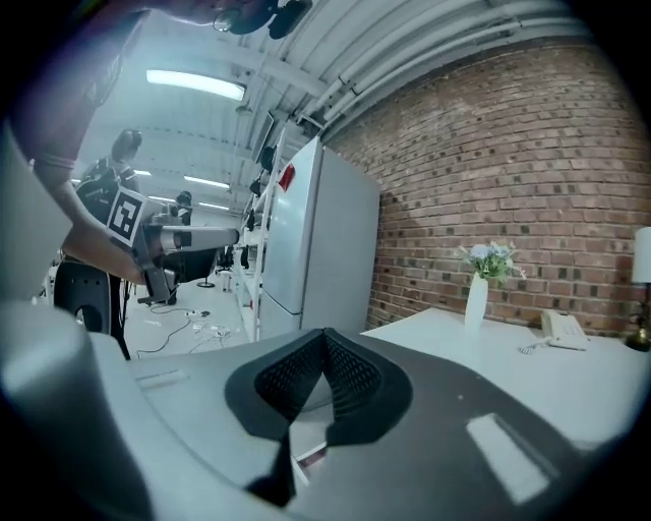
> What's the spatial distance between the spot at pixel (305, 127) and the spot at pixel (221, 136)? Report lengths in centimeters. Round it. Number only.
169
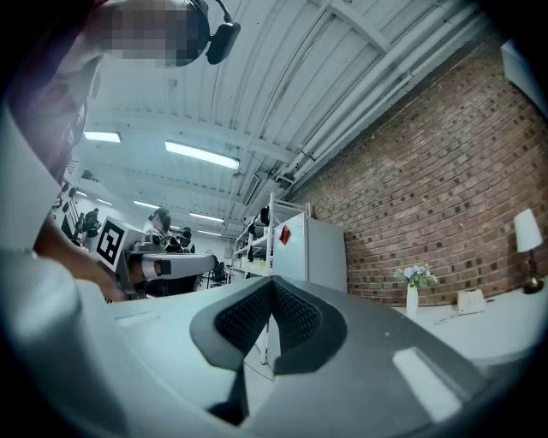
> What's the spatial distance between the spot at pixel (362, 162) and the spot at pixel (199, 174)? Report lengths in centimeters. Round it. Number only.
301
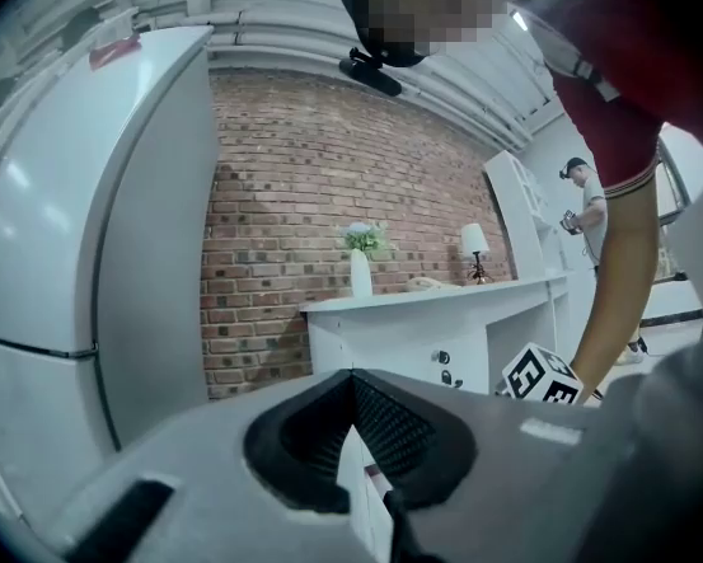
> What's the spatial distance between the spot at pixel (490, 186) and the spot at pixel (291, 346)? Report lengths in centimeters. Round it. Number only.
215
